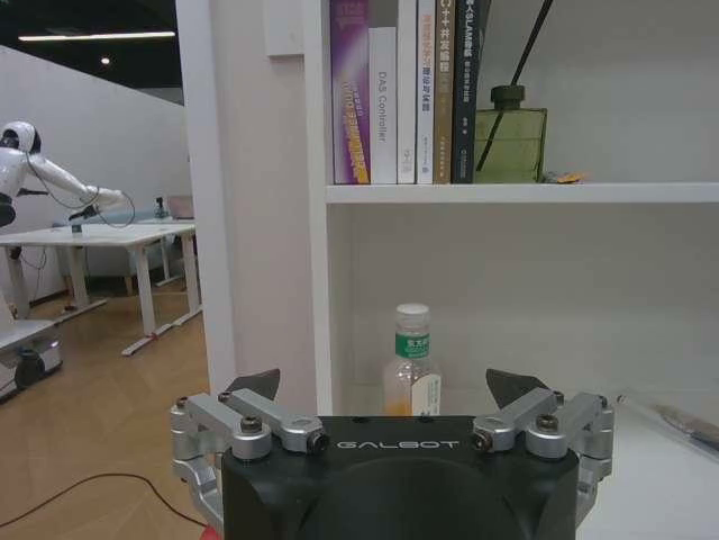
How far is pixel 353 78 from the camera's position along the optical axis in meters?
0.492

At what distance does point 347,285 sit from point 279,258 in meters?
0.146

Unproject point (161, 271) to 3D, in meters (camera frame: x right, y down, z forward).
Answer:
(-2.104, -0.038, 4.640)

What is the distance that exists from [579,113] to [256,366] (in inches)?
26.11

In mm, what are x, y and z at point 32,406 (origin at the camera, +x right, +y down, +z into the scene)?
(-1643, 657, 2188)

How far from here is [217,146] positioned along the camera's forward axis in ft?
2.297

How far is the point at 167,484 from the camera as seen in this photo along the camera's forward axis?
5.316 feet

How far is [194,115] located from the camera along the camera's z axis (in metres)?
0.693

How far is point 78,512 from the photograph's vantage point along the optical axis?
4.923 feet

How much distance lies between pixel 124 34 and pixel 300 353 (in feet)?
20.139

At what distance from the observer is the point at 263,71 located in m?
0.676

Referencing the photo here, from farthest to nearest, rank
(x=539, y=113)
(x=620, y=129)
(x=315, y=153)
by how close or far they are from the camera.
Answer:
(x=620, y=129) > (x=539, y=113) > (x=315, y=153)

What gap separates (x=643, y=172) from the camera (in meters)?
0.655

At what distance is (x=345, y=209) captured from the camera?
63.4cm

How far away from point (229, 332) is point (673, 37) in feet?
2.650

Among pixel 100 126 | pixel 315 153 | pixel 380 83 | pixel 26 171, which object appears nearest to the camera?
pixel 315 153

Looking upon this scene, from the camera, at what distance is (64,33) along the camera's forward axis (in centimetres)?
535.8

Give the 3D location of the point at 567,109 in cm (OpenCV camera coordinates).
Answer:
(30.5, -24.4, 64.6)

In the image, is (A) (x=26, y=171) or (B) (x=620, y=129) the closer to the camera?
(B) (x=620, y=129)

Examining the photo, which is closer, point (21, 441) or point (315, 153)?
point (315, 153)

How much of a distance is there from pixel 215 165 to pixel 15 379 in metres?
2.333

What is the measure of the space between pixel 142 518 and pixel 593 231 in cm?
161.5
